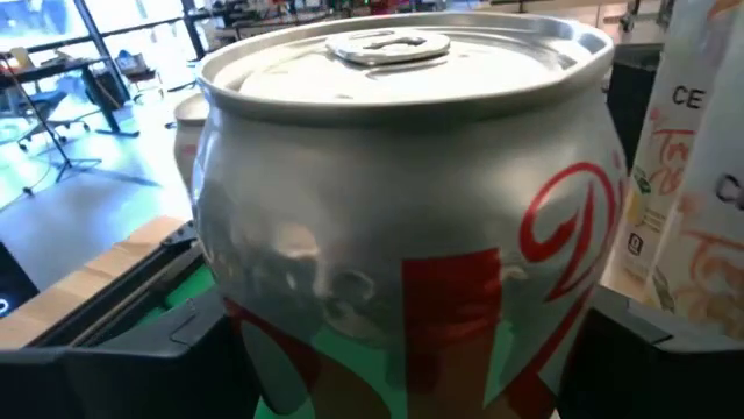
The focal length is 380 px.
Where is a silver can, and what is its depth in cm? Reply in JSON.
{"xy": [409, 176], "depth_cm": 4.9}
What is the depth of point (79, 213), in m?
2.69
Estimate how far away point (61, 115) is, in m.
3.72
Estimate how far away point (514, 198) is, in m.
0.05
